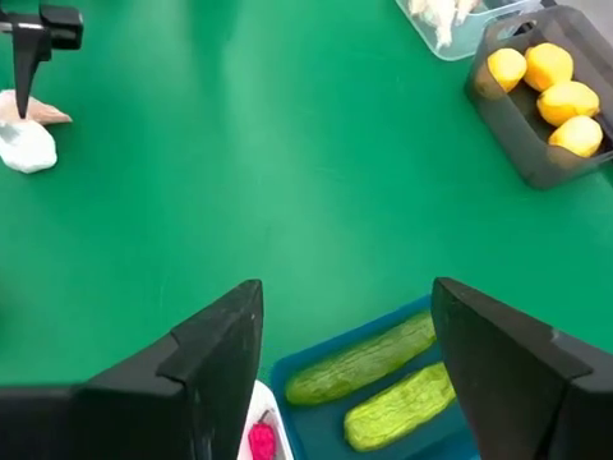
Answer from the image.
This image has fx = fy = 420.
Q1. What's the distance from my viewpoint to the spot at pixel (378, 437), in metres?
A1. 0.346 metres.

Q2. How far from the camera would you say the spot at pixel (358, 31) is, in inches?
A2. 22.9 inches.

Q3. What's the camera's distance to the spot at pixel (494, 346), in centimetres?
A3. 7.7 centimetres.

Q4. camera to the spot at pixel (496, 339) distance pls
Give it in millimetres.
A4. 76 millimetres.

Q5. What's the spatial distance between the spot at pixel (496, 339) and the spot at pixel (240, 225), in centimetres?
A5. 39.7 centimetres.

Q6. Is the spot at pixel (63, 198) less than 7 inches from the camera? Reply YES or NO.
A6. NO.

